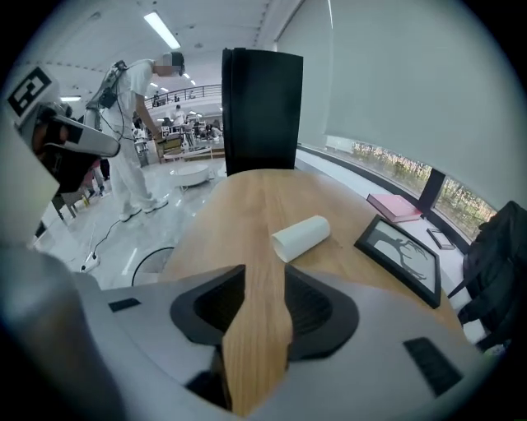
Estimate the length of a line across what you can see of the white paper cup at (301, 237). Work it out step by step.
True span: about 4.8 cm
Edge pixels: (295, 223), (308, 250)
Span in the image = sqrt((308 - 295)^2 + (250 - 223)^2) = 30 px
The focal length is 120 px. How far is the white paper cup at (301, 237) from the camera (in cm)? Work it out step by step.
Depth = focal length * true span / span in the image = 120 * 4.8 / 30 = 19.2 cm
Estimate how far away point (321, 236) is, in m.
0.198
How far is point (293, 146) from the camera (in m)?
0.640
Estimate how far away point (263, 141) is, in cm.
60.5
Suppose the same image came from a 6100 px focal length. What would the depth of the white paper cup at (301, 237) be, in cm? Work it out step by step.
Depth = focal length * true span / span in the image = 6100 * 4.8 / 30 = 976.0 cm
